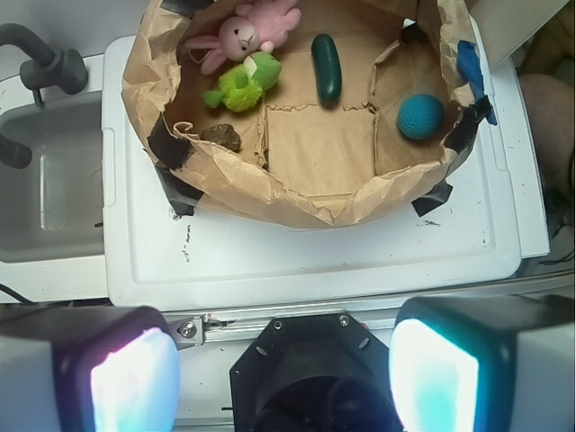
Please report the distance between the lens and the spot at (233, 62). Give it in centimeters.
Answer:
About 30.2 cm
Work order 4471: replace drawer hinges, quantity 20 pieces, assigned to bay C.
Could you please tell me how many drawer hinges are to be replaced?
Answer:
20 pieces
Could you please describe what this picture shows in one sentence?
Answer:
An open brown paper container holding a pink plush rabbit, a bright green toy, a dark green elongated object, a textured blue ball and a small brown lump sits on a white surface beside a grey sink.
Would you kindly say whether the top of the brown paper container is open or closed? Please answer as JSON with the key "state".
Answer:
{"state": "open"}
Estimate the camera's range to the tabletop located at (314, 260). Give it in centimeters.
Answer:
About 29.7 cm
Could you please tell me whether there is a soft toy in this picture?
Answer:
Yes, there is a soft toy in the picture.
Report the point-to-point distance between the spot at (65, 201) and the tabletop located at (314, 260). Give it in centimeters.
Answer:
About 30.0 cm
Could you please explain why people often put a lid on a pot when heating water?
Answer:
A lid keeps heat from escaping, so the water heats up faster and uses less energy.
